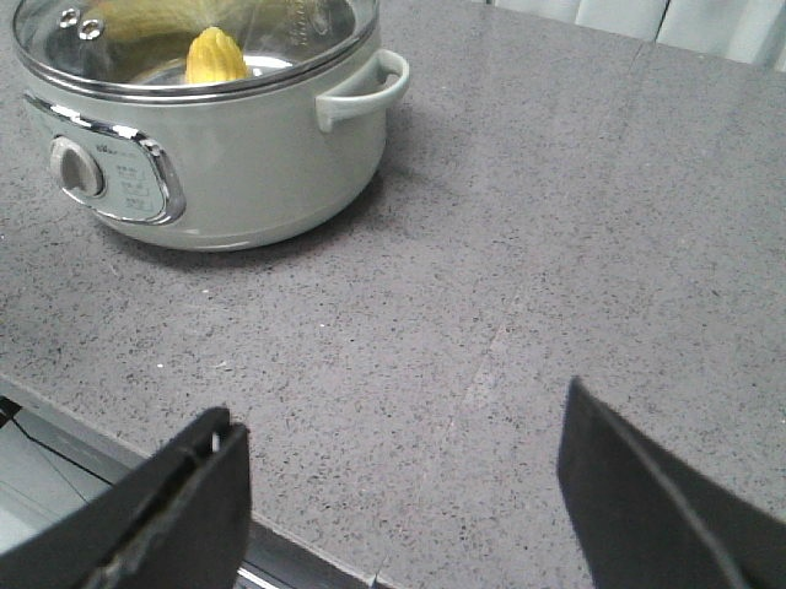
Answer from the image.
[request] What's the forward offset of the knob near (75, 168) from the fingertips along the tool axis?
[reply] 270 millimeters.
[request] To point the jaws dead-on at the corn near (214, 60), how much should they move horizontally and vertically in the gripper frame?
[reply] Left by 136 millimeters / up by 65 millimeters.
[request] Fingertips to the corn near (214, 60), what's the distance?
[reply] 412 millimeters.
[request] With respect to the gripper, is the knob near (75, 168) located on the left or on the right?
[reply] Left.
